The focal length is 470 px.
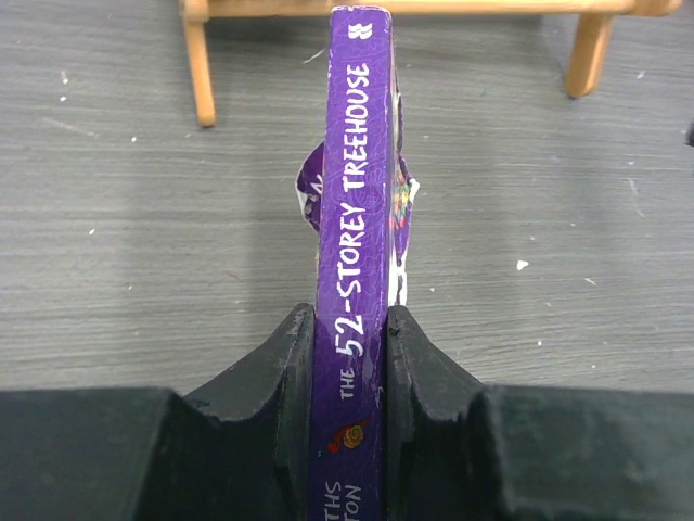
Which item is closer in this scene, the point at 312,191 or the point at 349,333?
the point at 349,333

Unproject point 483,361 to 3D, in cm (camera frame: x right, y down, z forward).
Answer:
(10.0, 7.5, 34.4)

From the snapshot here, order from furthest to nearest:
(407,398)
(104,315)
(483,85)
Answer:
(483,85), (104,315), (407,398)

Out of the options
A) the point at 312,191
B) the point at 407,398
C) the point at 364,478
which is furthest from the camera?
the point at 312,191

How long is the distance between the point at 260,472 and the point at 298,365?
38mm

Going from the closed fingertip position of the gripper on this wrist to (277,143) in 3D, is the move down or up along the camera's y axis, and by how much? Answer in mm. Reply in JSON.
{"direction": "up", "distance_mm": 107}

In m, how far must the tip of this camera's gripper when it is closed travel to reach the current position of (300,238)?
0.196

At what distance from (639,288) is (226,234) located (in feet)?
1.134

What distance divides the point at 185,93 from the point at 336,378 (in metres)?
0.298

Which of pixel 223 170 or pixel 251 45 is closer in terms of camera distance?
pixel 223 170

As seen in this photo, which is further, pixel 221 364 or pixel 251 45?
pixel 251 45

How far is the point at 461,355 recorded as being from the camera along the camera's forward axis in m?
0.341

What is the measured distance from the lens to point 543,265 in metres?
0.381

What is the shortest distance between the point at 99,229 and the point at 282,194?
124mm

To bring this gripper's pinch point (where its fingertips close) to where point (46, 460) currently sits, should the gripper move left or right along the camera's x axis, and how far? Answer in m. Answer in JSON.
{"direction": "left", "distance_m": 0.020}

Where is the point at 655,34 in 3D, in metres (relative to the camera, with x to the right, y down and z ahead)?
(0.336, -0.246, 0.502)

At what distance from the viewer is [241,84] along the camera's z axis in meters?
0.365

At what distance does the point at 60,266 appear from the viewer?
29.6cm

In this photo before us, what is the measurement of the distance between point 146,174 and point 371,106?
23.0 cm

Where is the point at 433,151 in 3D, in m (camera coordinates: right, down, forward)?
(0.072, -0.090, 0.389)

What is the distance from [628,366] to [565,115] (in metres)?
0.231

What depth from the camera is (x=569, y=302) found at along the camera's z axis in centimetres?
37.7

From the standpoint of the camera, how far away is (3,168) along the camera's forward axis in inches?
12.04

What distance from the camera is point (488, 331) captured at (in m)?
0.352

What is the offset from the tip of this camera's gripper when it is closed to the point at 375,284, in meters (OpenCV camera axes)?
(0.009, -0.012, -0.015)

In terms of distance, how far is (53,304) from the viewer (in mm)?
289

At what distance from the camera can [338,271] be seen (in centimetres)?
13.6
